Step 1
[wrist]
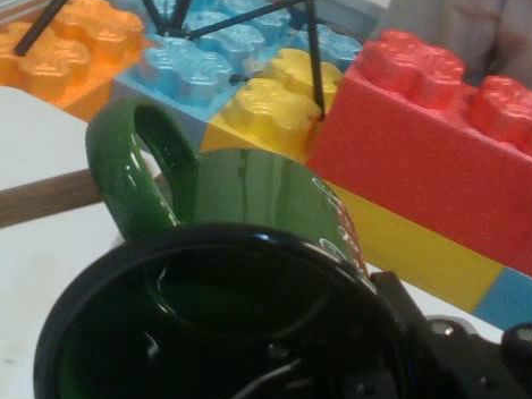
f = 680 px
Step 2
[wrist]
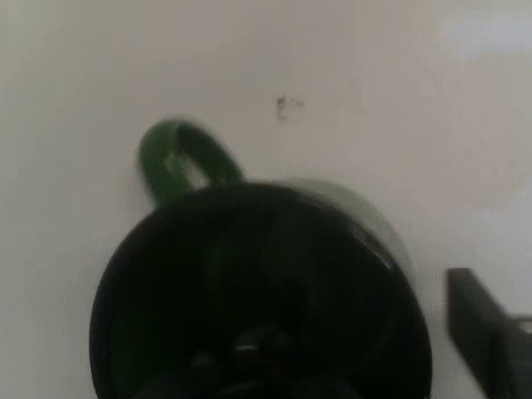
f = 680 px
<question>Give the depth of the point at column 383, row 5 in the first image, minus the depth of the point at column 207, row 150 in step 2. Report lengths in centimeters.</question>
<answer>103.2 cm</answer>
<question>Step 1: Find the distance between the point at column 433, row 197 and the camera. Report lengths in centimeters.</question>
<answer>91.8 cm</answer>
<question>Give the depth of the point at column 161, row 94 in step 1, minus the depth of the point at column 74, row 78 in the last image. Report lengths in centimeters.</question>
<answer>70.5 cm</answer>
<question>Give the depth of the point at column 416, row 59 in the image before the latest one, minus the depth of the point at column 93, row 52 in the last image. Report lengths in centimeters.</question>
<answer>62.5 cm</answer>
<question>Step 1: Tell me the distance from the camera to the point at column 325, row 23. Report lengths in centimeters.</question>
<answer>135.0 cm</answer>
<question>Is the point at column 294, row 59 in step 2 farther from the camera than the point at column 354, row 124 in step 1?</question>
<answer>no</answer>
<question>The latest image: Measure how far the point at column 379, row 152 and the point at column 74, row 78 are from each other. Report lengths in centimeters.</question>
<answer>12.3 cm</answer>
